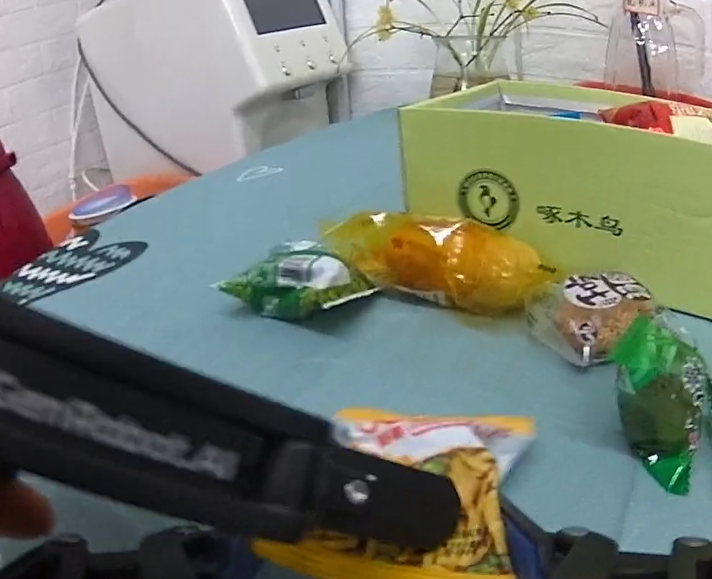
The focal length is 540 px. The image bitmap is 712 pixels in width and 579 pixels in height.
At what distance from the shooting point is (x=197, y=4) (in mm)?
686

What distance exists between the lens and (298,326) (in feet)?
0.879

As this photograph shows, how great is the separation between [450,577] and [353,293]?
6.51 inches

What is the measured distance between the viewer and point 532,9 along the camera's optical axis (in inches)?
22.60

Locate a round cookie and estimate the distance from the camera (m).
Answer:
(596, 316), 0.207 m

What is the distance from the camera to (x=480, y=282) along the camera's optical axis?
244mm

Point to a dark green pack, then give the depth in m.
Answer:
[661,399], 0.147 m

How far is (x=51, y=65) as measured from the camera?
0.899 m

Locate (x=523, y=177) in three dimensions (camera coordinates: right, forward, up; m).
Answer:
(0.084, 0.265, 0.059)

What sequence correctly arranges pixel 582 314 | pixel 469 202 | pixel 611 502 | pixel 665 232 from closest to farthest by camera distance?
pixel 611 502, pixel 582 314, pixel 665 232, pixel 469 202

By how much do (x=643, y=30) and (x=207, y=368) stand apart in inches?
23.42

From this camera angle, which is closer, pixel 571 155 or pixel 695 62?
pixel 571 155

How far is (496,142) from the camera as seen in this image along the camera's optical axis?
0.871 ft

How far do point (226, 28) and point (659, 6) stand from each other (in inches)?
21.64

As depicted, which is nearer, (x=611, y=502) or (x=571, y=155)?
(x=611, y=502)

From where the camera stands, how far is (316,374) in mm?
231

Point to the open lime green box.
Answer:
(675, 239)

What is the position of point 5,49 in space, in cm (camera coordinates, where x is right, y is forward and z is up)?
(-66.3, 81.0, 49.2)

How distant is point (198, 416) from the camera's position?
0.067m

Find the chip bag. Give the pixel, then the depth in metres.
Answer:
[458, 442], 0.143 metres

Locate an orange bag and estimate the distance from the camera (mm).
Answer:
(450, 261), 248 mm

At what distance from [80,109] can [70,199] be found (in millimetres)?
190
